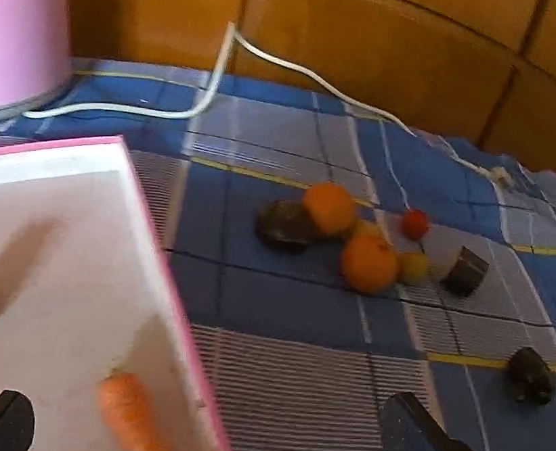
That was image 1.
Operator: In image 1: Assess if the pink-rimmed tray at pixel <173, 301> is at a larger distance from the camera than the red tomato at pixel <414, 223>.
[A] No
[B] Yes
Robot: A
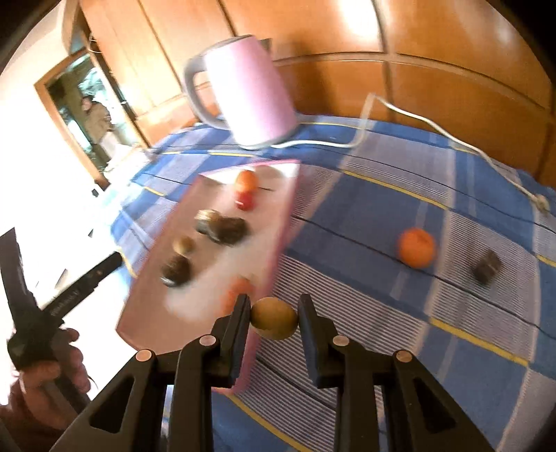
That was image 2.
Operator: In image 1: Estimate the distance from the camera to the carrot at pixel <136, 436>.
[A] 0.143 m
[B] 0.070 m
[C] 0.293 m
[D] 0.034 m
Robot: A
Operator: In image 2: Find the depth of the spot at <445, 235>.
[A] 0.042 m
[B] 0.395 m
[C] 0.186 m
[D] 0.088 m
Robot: C
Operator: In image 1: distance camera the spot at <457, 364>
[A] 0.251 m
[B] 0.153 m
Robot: A
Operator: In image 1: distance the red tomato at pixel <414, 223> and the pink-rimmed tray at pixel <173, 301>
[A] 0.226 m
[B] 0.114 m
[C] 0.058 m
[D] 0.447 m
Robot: A
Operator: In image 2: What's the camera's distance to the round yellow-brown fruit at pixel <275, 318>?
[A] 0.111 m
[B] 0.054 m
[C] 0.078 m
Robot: A
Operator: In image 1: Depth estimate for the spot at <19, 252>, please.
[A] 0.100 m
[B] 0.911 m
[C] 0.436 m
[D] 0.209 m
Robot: D
